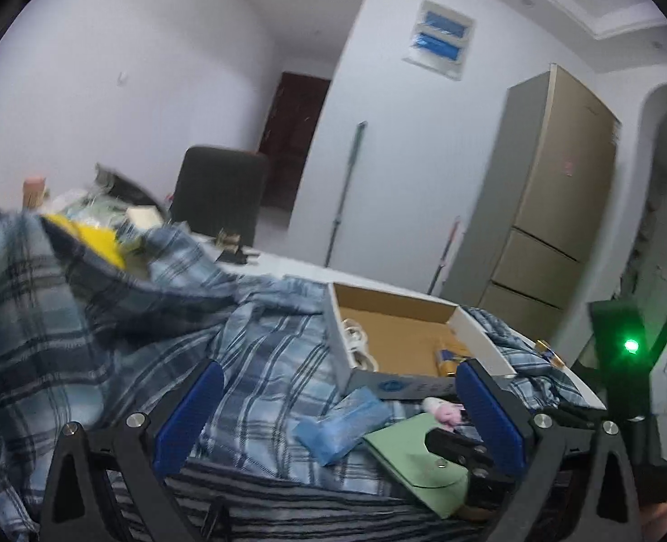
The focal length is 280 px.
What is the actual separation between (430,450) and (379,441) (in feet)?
0.144

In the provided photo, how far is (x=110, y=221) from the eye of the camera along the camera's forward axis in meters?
0.327

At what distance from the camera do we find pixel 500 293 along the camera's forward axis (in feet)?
3.431

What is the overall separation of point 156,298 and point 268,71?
403.6 cm

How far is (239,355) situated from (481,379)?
0.224m

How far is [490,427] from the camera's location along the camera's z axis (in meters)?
0.073

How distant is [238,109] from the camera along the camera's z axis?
2767 millimetres

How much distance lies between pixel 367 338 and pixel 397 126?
4.275ft

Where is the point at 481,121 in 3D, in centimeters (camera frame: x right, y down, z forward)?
(81.5, -84.4, 122.8)

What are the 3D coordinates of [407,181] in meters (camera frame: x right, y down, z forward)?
(0.391, -0.481, 1.402)

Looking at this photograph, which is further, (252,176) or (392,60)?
(392,60)

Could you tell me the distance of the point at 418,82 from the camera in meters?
1.201

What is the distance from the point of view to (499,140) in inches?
47.27

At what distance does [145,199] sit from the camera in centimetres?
45.6

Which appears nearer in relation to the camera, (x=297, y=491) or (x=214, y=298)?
(x=297, y=491)

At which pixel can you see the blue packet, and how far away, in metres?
(340, 423), 0.193 metres

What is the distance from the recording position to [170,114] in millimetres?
1666

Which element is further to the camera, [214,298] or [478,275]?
[478,275]
